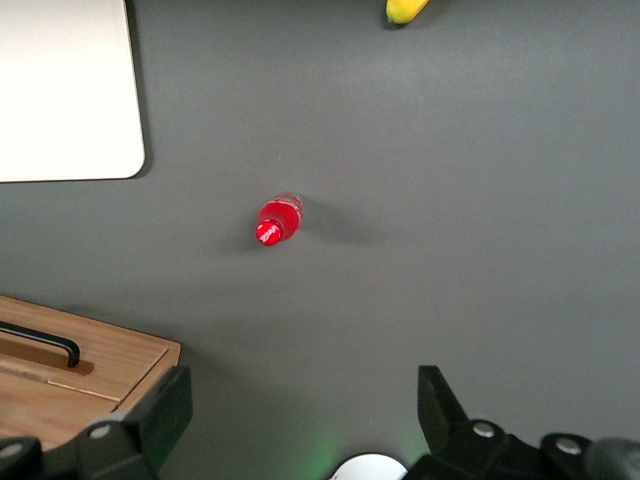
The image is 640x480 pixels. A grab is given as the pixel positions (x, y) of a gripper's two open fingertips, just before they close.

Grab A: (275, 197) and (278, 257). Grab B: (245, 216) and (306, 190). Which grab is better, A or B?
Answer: A

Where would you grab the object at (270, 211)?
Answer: [[243, 238], [304, 214]]

